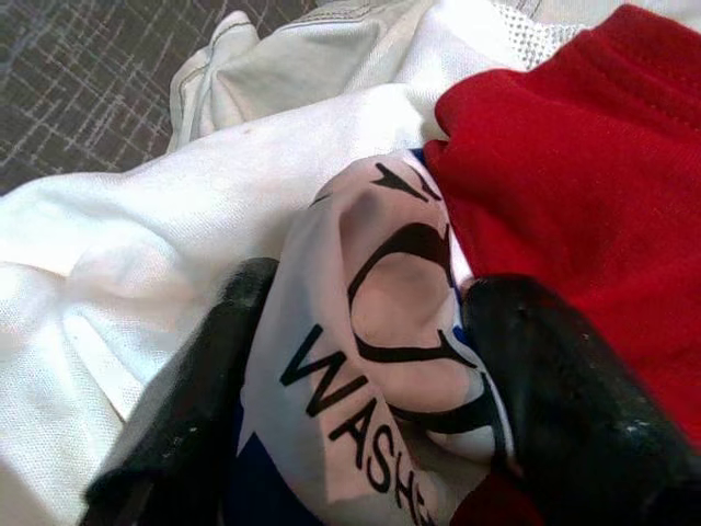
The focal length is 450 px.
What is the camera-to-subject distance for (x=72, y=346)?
0.309 ft

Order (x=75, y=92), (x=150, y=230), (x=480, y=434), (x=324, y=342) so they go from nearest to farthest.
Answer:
(x=324, y=342), (x=480, y=434), (x=150, y=230), (x=75, y=92)

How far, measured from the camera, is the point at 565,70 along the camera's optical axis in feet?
0.329

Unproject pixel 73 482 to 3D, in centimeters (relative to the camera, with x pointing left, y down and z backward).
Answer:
(5.1, 4.1, -8.2)

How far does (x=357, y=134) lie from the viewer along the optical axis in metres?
0.113

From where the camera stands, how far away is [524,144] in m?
0.089

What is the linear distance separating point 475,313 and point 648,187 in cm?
3.9

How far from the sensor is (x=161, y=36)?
260 mm

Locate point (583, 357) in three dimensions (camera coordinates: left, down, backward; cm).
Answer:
(-3.3, 1.4, -6.3)

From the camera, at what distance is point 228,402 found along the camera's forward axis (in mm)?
58

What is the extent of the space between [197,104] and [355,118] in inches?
6.91

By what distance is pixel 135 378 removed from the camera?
0.089 meters

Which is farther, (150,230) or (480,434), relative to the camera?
(150,230)

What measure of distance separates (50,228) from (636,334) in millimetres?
134

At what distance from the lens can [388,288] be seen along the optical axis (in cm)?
7.9

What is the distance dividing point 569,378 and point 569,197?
41 mm

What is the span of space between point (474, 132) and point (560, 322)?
0.043 meters

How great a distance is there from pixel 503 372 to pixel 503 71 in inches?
2.65

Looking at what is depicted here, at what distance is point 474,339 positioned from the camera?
0.293 ft

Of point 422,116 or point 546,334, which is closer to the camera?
point 546,334

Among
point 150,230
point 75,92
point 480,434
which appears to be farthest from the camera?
point 75,92

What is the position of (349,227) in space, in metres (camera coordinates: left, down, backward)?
(0.000, -0.005, -0.069)

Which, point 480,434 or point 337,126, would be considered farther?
point 337,126
